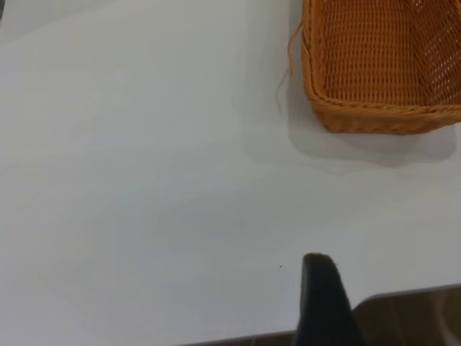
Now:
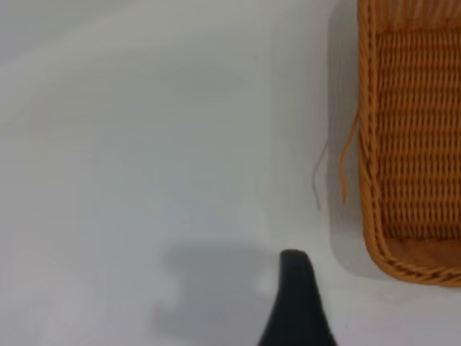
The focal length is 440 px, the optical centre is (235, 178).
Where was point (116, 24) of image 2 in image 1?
out of view
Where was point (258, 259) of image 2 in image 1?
[232, 144]
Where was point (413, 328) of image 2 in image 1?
[353, 190]
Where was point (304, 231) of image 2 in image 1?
[268, 126]
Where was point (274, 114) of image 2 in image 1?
[248, 53]
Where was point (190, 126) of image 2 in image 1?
[184, 60]
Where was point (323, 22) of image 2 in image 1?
out of view
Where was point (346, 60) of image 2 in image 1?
[302, 21]
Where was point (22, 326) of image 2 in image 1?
[39, 187]
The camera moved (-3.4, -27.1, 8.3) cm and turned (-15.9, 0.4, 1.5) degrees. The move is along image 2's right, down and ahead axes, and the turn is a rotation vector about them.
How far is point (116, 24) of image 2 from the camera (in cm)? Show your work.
Same point in image 1: out of view, so can't triangulate
Estimated depth ≈ 49.4 cm
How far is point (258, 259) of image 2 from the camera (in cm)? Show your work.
Same point in image 1: (232, 144)
Lens distortion: small
With the camera's turn undone = (232, 144) rotated by (15.9, -0.4, -1.5) degrees = (226, 15)
Disparity in y = 15 - 259 = -244 px
Pixels from centre = 15 - 178 = -163 px
Depth = (focal length × move down - pixels from centre × move ahead) / disparity = (440 × (-27.1) - (-163) × 8.3) / (-244) = (-11924 - (-1352.9)) / (-244) = -10571.1 / (-244) = 43.3 cm
